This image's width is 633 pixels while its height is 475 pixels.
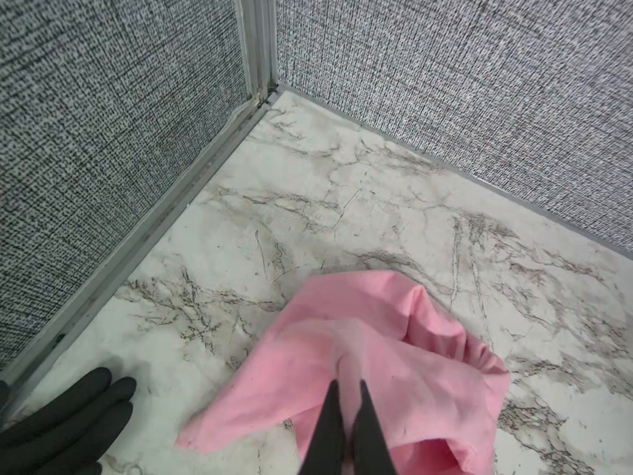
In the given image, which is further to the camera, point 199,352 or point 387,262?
point 387,262

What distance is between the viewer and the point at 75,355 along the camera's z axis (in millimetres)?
270

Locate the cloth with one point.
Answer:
(385,329)

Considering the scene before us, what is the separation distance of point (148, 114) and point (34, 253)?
174 millimetres

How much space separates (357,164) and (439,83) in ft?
0.530

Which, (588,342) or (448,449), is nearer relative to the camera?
(448,449)

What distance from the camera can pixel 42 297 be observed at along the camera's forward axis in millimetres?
310

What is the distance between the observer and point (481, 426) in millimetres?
206

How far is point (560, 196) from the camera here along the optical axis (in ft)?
1.330

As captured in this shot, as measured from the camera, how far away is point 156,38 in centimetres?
31.0

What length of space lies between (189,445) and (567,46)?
1.806ft

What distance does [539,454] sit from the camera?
0.846 ft

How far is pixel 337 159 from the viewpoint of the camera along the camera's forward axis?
404 mm

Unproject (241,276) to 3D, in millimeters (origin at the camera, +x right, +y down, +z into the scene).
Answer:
(-84, 43, 314)

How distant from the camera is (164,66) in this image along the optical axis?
33.2 centimetres

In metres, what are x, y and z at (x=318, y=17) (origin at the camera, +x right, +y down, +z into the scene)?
(0.005, -0.296, 0.391)

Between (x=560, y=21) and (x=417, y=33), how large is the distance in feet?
0.517
